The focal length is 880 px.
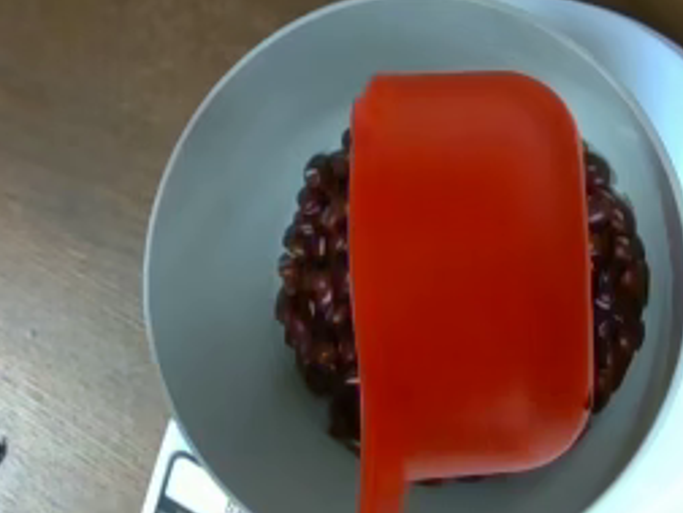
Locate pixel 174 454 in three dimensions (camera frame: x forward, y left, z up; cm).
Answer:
(27.6, 5.2, -6.2)

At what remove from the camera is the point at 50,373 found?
1.069ft

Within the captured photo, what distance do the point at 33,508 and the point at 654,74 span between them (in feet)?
0.860

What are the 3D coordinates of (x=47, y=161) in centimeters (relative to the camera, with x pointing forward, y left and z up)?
(32.9, 10.7, 3.4)

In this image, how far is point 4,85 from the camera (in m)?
0.338

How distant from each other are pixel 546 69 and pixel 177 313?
3.94 inches

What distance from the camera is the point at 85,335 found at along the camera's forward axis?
1.049 ft

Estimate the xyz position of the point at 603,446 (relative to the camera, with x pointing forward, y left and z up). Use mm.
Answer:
(181, -55, -40)

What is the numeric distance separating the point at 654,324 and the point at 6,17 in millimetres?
266

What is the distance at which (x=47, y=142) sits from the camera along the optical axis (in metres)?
0.329

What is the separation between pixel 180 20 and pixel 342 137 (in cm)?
10.8

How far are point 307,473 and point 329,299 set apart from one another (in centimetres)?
4.5

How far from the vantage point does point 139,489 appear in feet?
1.012

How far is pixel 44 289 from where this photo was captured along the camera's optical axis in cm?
32.8

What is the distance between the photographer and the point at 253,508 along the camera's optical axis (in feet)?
0.632

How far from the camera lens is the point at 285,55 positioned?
0.196m

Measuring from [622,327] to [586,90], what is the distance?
0.056 meters

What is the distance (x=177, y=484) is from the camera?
0.277m
